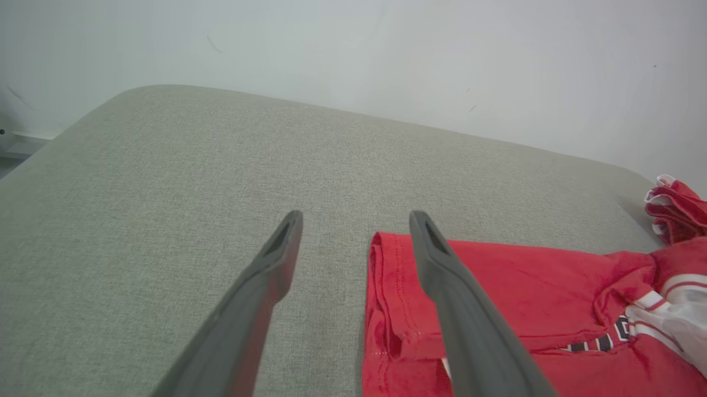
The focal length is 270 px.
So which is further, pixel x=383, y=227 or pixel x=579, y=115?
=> pixel x=579, y=115
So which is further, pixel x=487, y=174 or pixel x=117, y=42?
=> pixel x=117, y=42
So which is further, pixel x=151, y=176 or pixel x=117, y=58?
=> pixel x=117, y=58
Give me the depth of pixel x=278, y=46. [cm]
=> 51.9
